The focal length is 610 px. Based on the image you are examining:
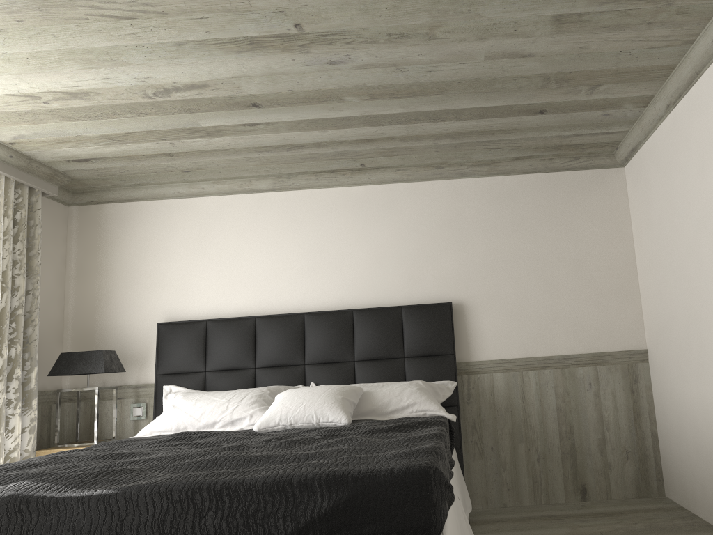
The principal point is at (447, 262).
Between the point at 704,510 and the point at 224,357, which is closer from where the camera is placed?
the point at 704,510

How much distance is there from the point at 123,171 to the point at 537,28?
136 inches

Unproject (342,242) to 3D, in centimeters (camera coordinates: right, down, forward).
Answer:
(-89, -18, 515)

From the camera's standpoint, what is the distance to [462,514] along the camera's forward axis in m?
3.28

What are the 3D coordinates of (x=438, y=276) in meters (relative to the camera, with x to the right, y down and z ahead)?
(-0.08, 0.11, 5.09)

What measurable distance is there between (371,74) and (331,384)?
2452 mm

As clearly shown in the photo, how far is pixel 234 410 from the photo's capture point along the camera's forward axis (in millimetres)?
4265

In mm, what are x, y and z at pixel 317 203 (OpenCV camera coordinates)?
(-1118, -513, 5209)

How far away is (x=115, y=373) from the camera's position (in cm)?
499

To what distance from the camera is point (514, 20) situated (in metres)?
3.05

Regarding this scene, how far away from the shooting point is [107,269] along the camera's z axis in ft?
16.9

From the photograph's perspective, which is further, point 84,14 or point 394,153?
point 394,153

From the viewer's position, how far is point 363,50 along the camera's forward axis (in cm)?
323

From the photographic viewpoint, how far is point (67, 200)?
16.9 ft

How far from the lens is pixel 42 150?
4254mm

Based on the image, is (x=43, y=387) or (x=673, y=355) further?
(x=43, y=387)

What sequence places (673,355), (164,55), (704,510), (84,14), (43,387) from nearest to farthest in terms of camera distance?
(84,14) → (164,55) → (704,510) → (673,355) → (43,387)

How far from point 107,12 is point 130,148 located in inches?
68.6

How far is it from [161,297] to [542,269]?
319 cm

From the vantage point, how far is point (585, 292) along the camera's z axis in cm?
505

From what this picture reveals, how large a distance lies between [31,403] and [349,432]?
8.80ft

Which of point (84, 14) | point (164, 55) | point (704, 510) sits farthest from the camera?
point (704, 510)

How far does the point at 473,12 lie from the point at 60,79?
7.44ft
